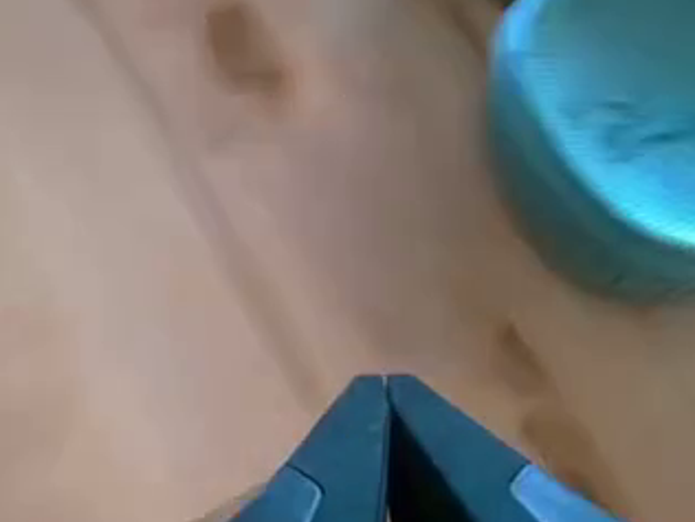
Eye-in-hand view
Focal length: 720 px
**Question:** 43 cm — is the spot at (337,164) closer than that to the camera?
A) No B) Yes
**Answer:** B) Yes

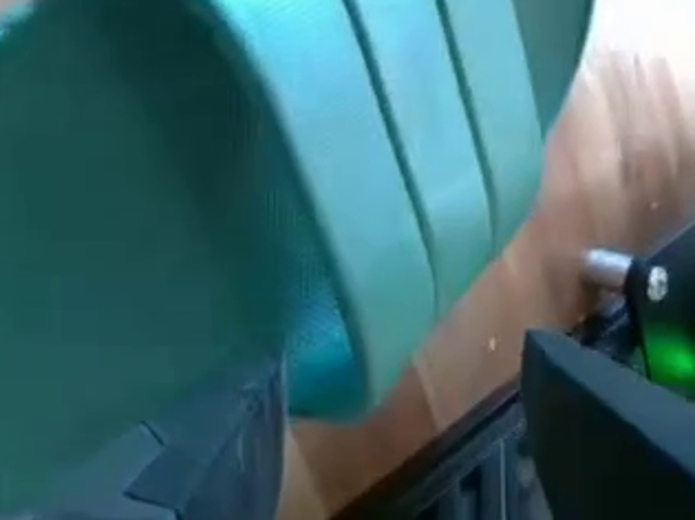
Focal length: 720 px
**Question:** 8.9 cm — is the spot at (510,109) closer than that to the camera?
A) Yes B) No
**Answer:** B) No

